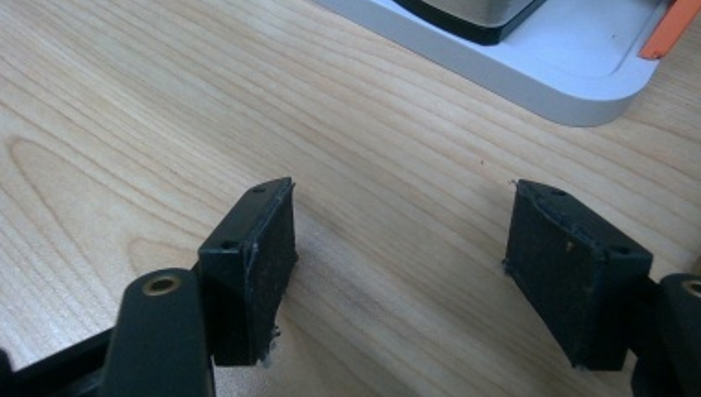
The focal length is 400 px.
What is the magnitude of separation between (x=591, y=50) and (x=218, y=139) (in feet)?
0.41

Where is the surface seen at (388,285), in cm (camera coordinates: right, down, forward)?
(1.0, 2.2, 10.4)

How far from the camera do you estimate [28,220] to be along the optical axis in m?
0.12

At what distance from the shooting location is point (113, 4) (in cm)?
16.2

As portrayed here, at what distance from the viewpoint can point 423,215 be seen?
113mm

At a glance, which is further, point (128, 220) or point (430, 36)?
point (430, 36)

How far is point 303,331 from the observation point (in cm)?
9.9

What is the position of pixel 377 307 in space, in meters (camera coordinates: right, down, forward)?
(0.007, 0.027, 0.101)

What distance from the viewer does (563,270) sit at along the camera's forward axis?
0.236ft

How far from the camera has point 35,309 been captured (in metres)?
0.10

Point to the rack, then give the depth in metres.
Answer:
[565,82], 0.120 metres

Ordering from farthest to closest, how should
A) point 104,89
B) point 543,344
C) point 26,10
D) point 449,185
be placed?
1. point 26,10
2. point 104,89
3. point 449,185
4. point 543,344

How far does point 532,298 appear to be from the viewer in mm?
90

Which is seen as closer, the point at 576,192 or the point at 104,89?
the point at 576,192

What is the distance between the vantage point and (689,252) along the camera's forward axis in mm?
106

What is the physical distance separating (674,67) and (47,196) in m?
0.21

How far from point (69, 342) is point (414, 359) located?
0.08 meters

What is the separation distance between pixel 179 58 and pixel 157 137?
0.118 feet
